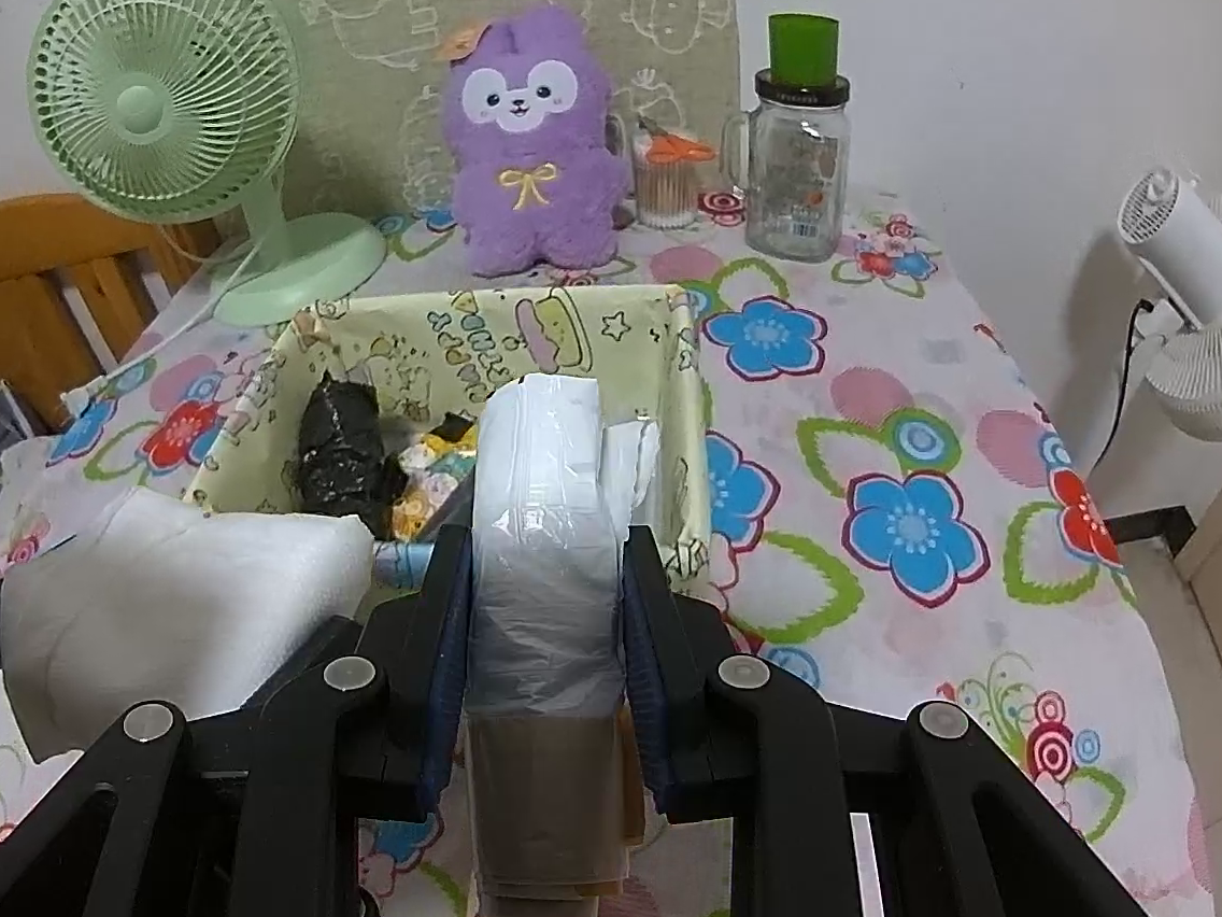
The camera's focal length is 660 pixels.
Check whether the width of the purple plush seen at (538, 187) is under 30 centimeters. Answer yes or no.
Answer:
Yes
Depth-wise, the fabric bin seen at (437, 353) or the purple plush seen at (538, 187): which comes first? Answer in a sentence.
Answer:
Checking the fabric bin seen at (437, 353) against the purple plush seen at (538, 187), the one with less depth is the fabric bin.
